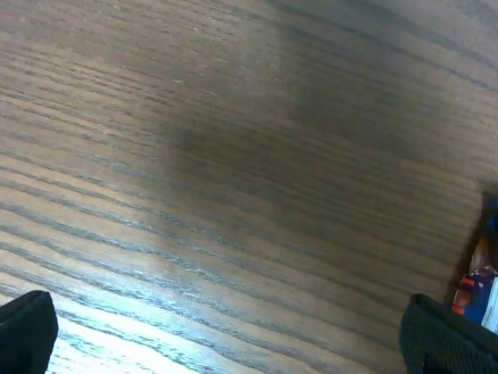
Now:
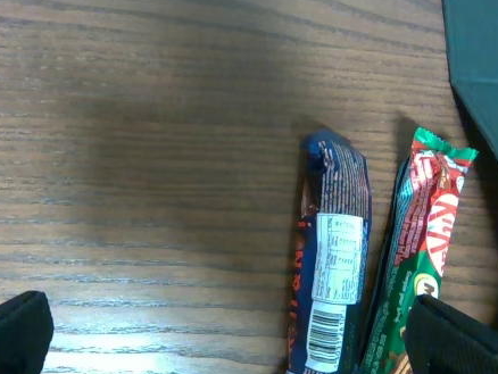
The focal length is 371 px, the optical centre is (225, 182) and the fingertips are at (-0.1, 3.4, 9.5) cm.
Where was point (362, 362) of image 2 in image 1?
out of view
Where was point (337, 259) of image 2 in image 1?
out of view
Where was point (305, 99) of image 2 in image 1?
out of view
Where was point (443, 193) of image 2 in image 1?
out of view
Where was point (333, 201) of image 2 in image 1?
out of view
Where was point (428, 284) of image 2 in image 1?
out of view
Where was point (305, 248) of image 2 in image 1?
[469, 307]
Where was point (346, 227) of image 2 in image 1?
out of view
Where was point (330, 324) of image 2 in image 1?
out of view
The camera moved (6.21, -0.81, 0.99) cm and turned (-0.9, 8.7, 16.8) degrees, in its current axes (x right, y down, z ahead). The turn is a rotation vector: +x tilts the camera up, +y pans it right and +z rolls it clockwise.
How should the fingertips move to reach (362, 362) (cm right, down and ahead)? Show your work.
Match in image 1: out of view, so can't triangulate
Depth by eye ≈ 18.5 cm
Right of the camera = (x - centre x) * depth / focal length = (362 - 225) * 18.5 / 371 = 6.8 cm
Down from the camera = (y - centre y) * depth / focal length = (362 - 182) * 18.5 / 371 = 9.0 cm
Offset = (right, down, depth) - fingertips = (6.8, 9.0, 18.5) - (-0.1, 3.4, 9.5) = (6.9, 5.6, 9.0) cm
Is that point where the fingertips would close? no
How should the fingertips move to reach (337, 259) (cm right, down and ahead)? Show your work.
Match in image 1: out of view, so can't triangulate
Depth by eye ≈ 17.2 cm
Right of the camera = (x - centre x) * depth / focal length = (337 - 225) * 17.2 / 371 = 5.2 cm
Down from the camera = (y - centre y) * depth / focal length = (259 - 182) * 17.2 / 371 = 3.6 cm
Offset = (right, down, depth) - fingertips = (5.2, 3.6, 17.2) - (-0.1, 3.4, 9.5) = (5.3, 0.2, 7.7) cm
Is that point where the fingertips would close? no
